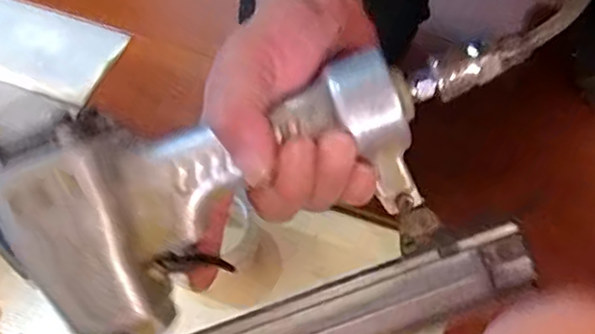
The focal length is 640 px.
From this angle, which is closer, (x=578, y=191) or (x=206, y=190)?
(x=206, y=190)

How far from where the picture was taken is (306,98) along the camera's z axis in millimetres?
301

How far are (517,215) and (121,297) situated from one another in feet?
1.67

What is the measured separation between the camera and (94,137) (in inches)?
11.77

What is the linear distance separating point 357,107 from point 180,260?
0.12 m

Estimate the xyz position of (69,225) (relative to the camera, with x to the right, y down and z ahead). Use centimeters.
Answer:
(-10.3, 2.7, 29.5)

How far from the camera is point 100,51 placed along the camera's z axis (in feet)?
2.31

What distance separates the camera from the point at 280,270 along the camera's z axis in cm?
58.8

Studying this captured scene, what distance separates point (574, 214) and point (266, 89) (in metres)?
0.51

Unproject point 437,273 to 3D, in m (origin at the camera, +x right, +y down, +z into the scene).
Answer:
(0.071, 0.054, 0.317)

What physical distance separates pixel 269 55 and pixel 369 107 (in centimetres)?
5.1

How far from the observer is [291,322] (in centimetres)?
32.3

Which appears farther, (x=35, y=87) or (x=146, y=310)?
(x=35, y=87)

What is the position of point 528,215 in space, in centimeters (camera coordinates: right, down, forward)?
(25.8, 5.4, 69.2)

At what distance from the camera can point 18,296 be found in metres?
0.57

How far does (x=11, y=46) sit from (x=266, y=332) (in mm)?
519

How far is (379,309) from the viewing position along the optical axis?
32.0 centimetres

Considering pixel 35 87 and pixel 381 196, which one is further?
pixel 35 87

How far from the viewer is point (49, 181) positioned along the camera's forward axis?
0.29 metres

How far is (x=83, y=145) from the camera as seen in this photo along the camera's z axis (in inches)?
11.61

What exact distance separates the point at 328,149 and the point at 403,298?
0.09m
